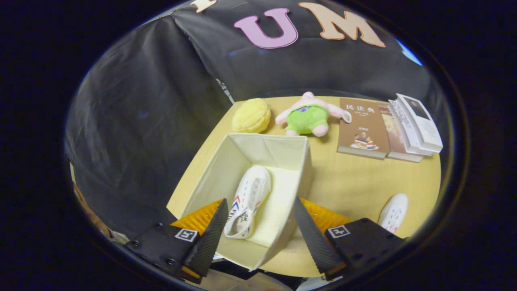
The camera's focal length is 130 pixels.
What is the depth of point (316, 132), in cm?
35.0
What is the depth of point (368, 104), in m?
0.37
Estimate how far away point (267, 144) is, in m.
0.29
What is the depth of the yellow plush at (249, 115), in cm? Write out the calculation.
True span ≈ 15.4 cm
Edge pixels: (233, 115), (271, 116)
Span in pixels = √((271 − 233)² + (116 − 115)²) = 38 px
Depth = focal length × true span / span in pixels = 130 × 15.4 / 38 = 52.7 cm
